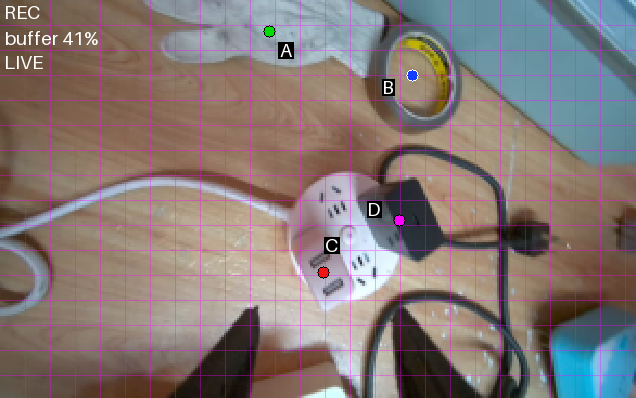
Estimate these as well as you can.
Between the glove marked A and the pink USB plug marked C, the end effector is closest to the pink USB plug.
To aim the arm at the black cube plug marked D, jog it five centimetres right and one centimetre up.
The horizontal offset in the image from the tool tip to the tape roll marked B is ten centimetres right.
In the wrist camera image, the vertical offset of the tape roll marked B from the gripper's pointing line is nine centimetres up.
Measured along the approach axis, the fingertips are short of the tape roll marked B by twenty centimetres.
